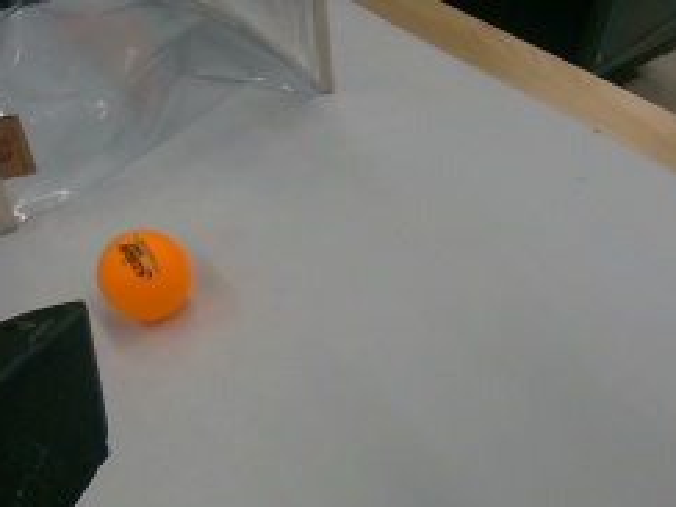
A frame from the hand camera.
What's the distance from my viewpoint to the orange ball near [142, 264]? Measure in cm. No need to be exact.
The estimated depth of the orange ball near [142, 264] from the camera is 25 cm.
What's the minimum gripper opening that fits around the orange ball near [142, 264]? Measure in cm. No need to be exact.
The width of the orange ball near [142, 264] is 4 cm.
What is the depth value of the small brown tag near [12, 156]? Measure in cm. No need to be exact.
The distance from the camera to the small brown tag near [12, 156] is 29 cm.
